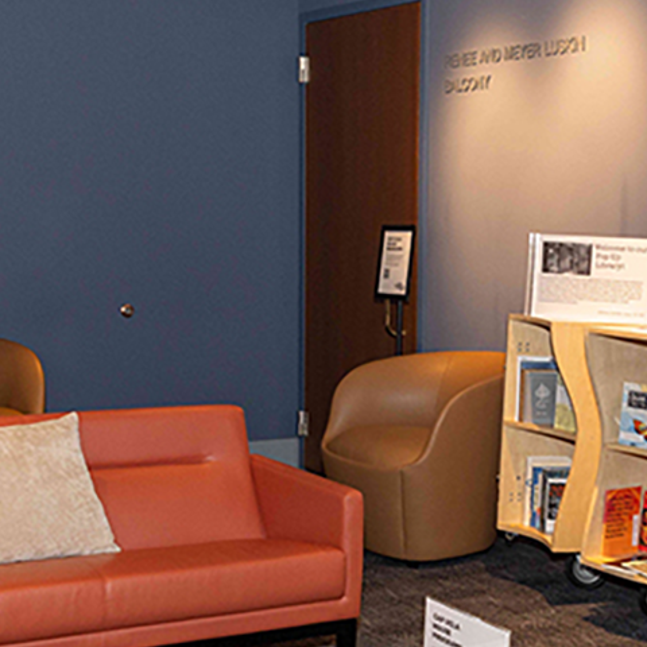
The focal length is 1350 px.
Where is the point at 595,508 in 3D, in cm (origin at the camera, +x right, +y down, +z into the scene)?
(101, 69, 506)

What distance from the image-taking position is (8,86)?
23.0ft

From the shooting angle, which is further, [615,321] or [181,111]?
[181,111]

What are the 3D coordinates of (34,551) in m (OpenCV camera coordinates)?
(-0.85, 0.67, 3.88)

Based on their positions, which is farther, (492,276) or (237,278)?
(237,278)

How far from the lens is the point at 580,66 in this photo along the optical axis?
19.7 ft

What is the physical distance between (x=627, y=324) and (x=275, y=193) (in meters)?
3.09

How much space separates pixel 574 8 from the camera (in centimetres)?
601

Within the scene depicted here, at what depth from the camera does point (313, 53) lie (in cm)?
771

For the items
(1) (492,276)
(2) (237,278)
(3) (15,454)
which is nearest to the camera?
(3) (15,454)

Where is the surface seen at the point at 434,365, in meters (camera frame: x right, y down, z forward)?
(0.49, 0.19, 6.00)

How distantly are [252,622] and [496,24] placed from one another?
3.50m

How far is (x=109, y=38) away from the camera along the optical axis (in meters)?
7.28

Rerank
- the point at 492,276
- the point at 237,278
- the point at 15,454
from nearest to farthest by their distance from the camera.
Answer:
the point at 15,454 → the point at 492,276 → the point at 237,278

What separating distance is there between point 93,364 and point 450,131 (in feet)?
7.49

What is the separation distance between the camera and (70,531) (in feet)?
13.0

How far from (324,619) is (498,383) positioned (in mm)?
1977

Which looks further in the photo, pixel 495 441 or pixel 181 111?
pixel 181 111

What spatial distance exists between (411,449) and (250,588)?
1.85 metres

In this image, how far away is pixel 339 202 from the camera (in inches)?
296

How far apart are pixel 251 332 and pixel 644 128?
2.88 metres

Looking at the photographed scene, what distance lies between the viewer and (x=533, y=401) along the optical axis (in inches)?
219

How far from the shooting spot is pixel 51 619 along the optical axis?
359cm
